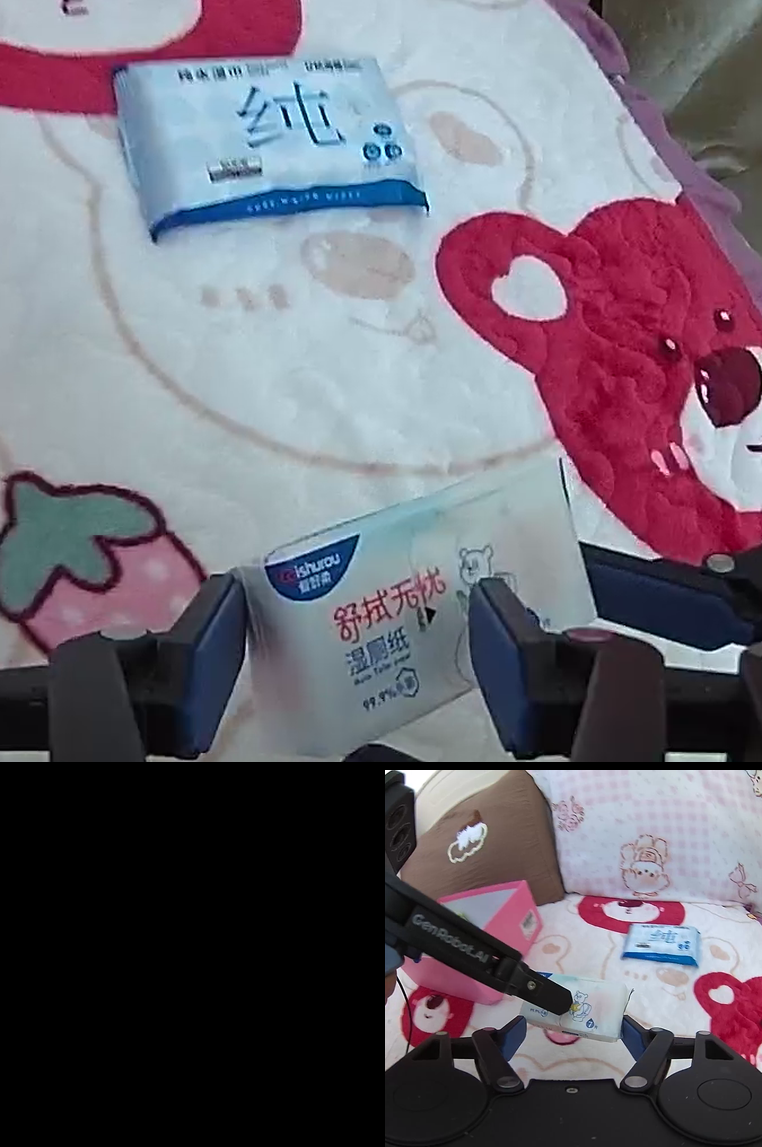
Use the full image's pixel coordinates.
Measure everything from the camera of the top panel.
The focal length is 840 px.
Prompt: Camera distance of the larger blue-and-white wipe pack at (268, 146) in inches? Just the number.
Response: 12.4

Prompt: What's the depth to the small white wet-wipe pack at (403, 608) in inches? Just the number.
Response: 6.0

Prompt: Could you estimate how far the spot at pixel (510, 335) is from the camera in inches? Just the number.
Response: 13.8

Prompt: Need depth of the spot at pixel (206, 94) from the camera. Measure in inches. Just the number.
Response: 12.7

Prompt: whats closer to the camera the spot at pixel (758, 90) or the spot at pixel (8, 272)
Response: spot at pixel (8, 272)

Prompt: Depth to the spot at pixel (101, 399), please. Measure in inches. Just the number.
Response: 10.7

